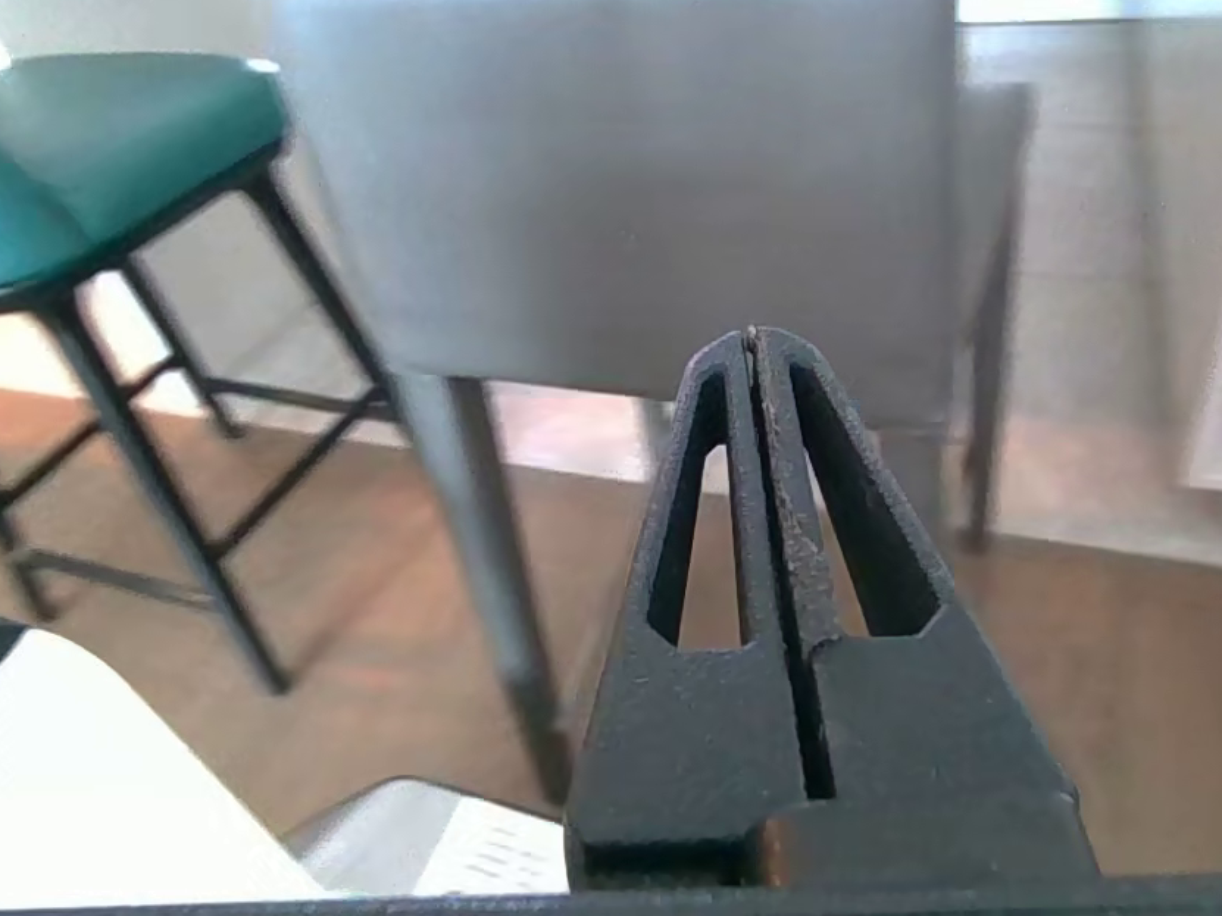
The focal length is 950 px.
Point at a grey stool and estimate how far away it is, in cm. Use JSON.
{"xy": [649, 127], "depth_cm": 45.5}
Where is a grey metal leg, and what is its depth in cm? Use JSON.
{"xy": [440, 403], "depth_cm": 65.6}
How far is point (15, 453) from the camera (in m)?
1.579
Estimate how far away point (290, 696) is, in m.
1.117
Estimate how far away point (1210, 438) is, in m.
0.973
